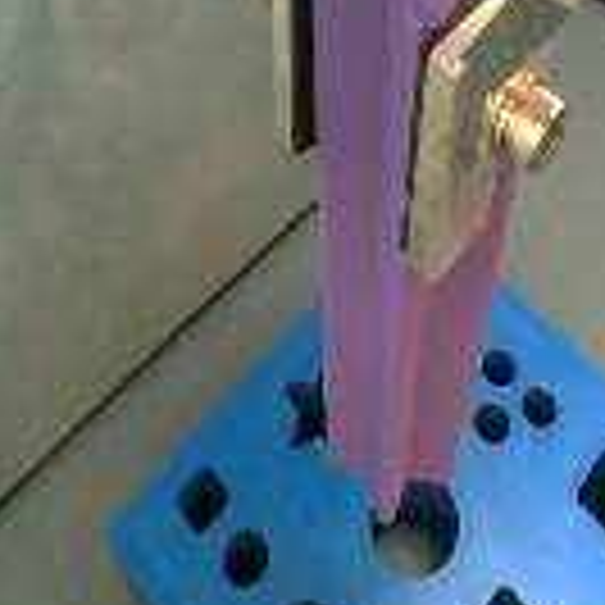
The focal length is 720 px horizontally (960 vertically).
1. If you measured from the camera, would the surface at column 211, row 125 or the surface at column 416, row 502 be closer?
the surface at column 416, row 502
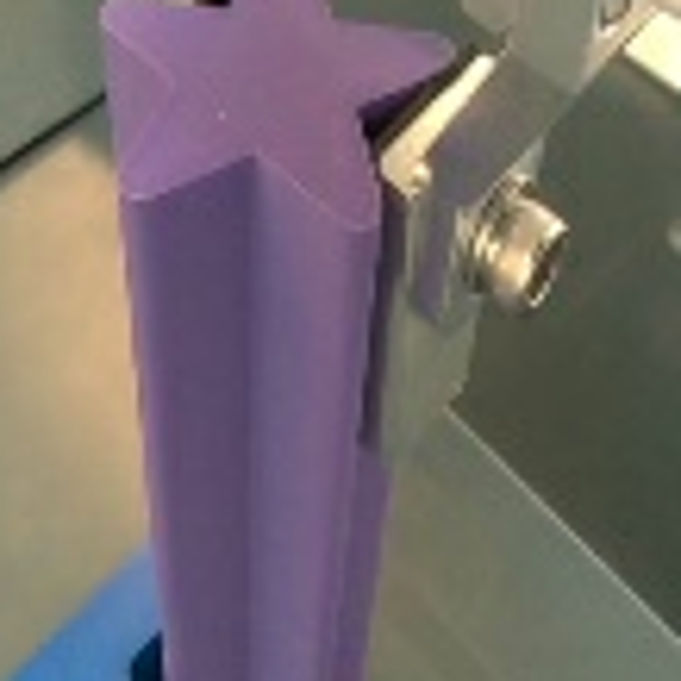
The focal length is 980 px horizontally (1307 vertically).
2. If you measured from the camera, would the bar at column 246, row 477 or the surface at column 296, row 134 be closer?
the surface at column 296, row 134
